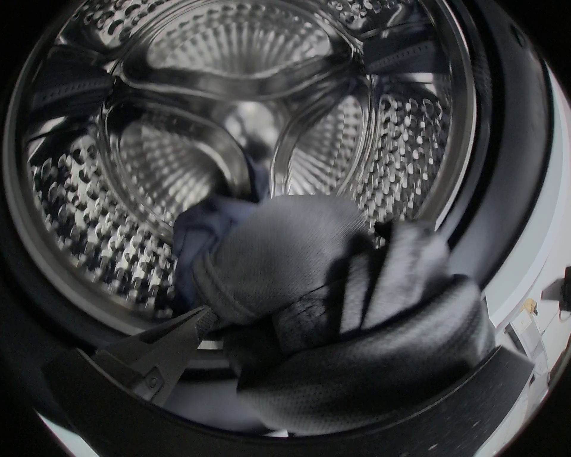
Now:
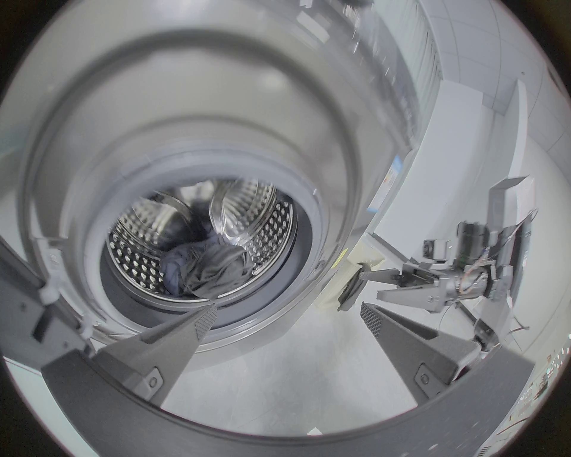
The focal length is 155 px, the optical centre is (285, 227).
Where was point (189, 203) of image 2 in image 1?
[240, 144]
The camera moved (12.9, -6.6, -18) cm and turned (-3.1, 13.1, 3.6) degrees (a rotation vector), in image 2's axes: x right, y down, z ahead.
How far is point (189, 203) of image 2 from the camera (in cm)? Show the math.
Match in image 1: (240, 144)
Lens distortion: too large to triangulate
Estimated depth ~ 35.8 cm
